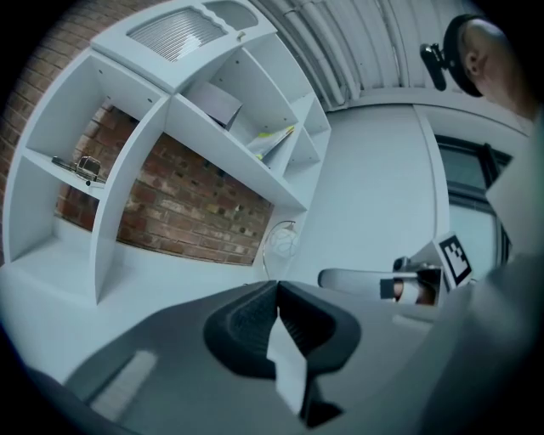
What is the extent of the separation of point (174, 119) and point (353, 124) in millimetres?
1528

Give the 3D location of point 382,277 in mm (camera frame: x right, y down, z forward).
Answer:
(98, 56, 92)

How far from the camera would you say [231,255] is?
0.72 meters

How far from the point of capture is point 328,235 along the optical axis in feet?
2.84

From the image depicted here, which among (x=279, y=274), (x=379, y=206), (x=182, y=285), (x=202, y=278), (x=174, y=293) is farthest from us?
(x=379, y=206)

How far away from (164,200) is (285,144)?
0.56 metres

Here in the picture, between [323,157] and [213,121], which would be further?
[323,157]

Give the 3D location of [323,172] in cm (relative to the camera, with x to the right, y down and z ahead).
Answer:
(42.2, -38.9, 106.6)

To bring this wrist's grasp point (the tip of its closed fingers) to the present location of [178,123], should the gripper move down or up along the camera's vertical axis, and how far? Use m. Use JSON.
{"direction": "up", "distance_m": 0.327}

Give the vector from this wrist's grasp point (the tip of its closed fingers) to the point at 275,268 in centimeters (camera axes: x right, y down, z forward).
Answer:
(-0.7, 22.8, 55.0)

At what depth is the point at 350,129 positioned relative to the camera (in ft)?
3.46

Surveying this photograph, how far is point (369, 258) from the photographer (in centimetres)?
66.6

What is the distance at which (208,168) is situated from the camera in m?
0.54

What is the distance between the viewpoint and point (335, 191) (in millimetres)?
948

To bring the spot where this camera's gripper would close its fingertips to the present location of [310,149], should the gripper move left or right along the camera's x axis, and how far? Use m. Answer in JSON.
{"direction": "right", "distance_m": 0.189}

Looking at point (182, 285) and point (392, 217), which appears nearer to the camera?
point (182, 285)

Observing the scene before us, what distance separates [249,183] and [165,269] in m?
0.51

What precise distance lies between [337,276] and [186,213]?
60.7 cm

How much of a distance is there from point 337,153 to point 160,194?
51.82 inches

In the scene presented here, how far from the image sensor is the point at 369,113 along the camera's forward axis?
38.56 inches

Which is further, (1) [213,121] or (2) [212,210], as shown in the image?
(2) [212,210]

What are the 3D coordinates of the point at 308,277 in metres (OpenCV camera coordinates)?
(0.228, 0.428, 0.840)

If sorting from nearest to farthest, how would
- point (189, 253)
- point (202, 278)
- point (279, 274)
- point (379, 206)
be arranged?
point (202, 278) → point (189, 253) → point (279, 274) → point (379, 206)

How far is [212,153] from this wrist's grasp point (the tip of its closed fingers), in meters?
0.48

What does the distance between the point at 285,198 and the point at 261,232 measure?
341mm

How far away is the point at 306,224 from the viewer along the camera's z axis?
99.4 centimetres

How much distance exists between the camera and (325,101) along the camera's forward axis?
1.05 m
